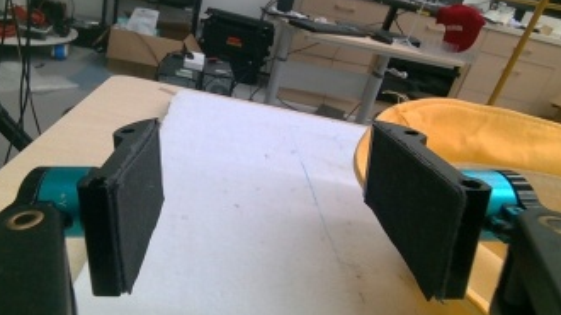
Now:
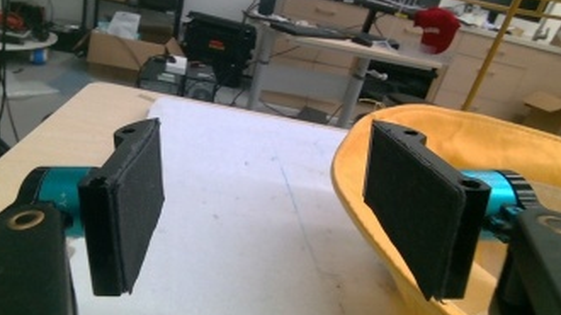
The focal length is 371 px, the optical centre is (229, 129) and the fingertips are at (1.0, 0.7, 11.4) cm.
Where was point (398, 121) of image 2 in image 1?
[420, 115]
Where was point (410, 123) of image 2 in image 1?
[431, 117]
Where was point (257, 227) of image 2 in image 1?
[278, 216]
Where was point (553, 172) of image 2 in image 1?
out of view
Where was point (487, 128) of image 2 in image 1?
[513, 123]
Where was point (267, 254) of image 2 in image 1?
[288, 243]
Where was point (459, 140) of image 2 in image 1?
[484, 134]
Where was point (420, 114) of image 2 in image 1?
[444, 108]
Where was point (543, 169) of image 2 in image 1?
out of view
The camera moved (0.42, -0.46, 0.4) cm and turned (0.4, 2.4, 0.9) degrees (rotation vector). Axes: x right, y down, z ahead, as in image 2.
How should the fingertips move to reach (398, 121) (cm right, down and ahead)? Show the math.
In image 1: (420, 115)
Lens distortion: small
Corrected for the turn = (420, 115) rotated by (-0.4, -2.4, -0.9) degrees = (400, 115)
Parallax in y = 115 - 121 = -6 px, too small to triangulate
Depth by eye: about 23.4 cm
Right of the camera = (x - centre x) * depth / focal length = (398 - 229) * 23.4 / 371 = 10.7 cm
Down from the camera = (y - centre y) * depth / focal length = (121 - 129) * 23.4 / 371 = -0.5 cm
From the fingertips = (right, down, depth) - fingertips = (10.7, -0.5, 23.4) - (1.0, 0.7, 11.4) = (9.7, -1.2, 12.0) cm
Between the fingers? no
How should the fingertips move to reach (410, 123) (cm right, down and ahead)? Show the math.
In image 1: (431, 117)
Lens distortion: small
Corrected for the turn = (431, 117) rotated by (-0.4, -2.4, -0.9) degrees = (411, 117)
Parallax in y = 117 - 123 = -6 px, too small to triangulate
Depth by eye: about 23.7 cm
Right of the camera = (x - centre x) * depth / focal length = (410 - 229) * 23.7 / 371 = 11.6 cm
Down from the camera = (y - centre y) * depth / focal length = (123 - 129) * 23.7 / 371 = -0.4 cm
From the fingertips = (right, down, depth) - fingertips = (11.6, -0.4, 23.7) - (1.0, 0.7, 11.4) = (10.6, -1.1, 12.3) cm
Between the fingers? no
